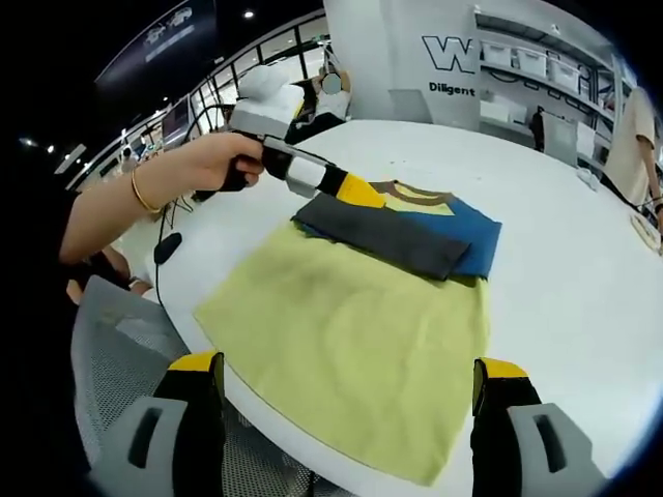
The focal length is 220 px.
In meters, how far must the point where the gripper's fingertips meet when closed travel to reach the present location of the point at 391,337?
0.10

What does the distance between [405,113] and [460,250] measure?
74.27 inches

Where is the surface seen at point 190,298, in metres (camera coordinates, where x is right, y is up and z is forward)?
(-0.258, -0.067, 0.298)

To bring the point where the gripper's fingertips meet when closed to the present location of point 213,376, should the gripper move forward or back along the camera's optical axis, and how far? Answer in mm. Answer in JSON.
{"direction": "back", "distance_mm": 54}

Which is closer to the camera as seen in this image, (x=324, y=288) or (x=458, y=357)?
(x=458, y=357)

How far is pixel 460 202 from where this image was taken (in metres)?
0.36

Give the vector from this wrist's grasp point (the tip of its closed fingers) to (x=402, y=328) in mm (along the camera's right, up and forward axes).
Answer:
(52, -19, 91)

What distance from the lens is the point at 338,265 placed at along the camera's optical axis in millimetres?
294

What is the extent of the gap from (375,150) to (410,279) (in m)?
0.50

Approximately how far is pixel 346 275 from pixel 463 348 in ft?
0.55

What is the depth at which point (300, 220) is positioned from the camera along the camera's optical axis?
374 mm

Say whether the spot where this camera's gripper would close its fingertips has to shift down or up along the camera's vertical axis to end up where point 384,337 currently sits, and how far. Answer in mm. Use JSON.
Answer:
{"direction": "down", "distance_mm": 26}

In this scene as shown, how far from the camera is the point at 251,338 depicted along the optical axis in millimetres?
236

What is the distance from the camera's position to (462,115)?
1.79 m

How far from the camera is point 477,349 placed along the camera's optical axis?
0.18 metres

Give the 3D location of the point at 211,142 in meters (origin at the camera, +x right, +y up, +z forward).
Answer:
(-0.130, 0.116, 0.165)

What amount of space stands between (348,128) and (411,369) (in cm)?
100.4

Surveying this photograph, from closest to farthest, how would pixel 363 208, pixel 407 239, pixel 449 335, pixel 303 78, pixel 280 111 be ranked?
1. pixel 280 111
2. pixel 449 335
3. pixel 407 239
4. pixel 363 208
5. pixel 303 78

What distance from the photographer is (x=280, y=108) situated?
169 millimetres

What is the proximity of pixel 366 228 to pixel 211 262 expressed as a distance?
0.28 m

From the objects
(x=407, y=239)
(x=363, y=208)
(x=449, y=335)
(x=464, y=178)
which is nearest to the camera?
(x=449, y=335)

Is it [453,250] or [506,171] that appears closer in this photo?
[453,250]

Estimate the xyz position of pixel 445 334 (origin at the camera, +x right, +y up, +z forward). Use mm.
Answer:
(109, -81, 204)

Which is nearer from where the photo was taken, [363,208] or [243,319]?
[243,319]

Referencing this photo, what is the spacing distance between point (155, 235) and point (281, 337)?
619mm

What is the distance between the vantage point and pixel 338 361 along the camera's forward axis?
0.20 meters

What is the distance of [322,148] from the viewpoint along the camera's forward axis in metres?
0.70
